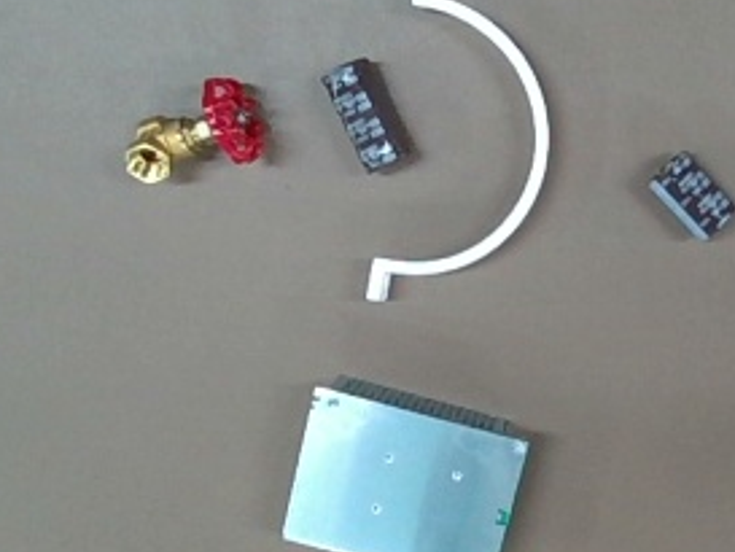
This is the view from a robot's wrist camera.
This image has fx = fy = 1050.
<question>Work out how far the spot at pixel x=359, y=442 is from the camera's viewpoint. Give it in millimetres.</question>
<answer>That's 628 millimetres.</answer>
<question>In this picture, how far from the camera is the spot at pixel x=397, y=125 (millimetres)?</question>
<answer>Around 631 millimetres.</answer>
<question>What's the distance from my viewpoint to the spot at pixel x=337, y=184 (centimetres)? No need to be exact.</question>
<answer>It's about 65 centimetres away.</answer>
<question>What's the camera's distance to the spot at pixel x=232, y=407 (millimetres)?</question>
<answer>Roughly 679 millimetres from the viewpoint.</answer>
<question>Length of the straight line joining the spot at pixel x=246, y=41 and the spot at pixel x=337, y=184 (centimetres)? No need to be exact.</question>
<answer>roughly 10 centimetres</answer>
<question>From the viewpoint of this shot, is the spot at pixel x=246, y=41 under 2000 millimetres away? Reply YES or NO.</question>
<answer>YES</answer>
